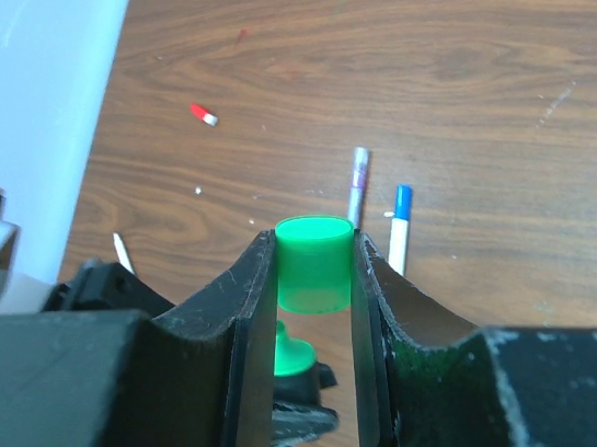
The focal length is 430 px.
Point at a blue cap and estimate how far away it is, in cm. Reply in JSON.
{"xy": [403, 192], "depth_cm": 37.8}
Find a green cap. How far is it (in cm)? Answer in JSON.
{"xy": [313, 255], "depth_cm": 13.6}
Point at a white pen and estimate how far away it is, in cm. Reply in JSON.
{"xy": [118, 243], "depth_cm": 54.1}
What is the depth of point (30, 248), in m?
0.599
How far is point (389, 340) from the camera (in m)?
0.067
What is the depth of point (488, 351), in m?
0.035
